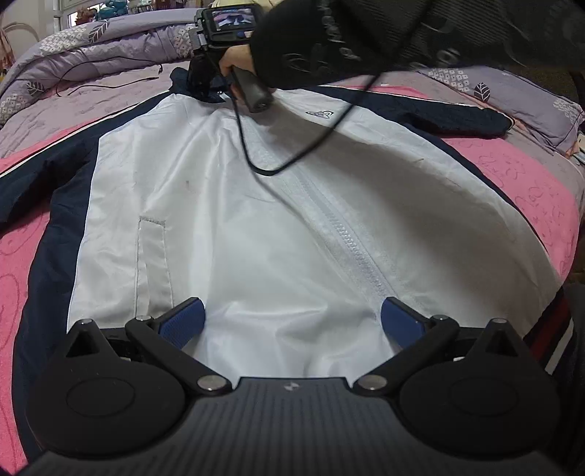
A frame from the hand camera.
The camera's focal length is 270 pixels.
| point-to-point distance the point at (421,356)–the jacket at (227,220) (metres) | 0.129 |
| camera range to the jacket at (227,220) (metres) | 0.161 |
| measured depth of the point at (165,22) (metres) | 0.592 |
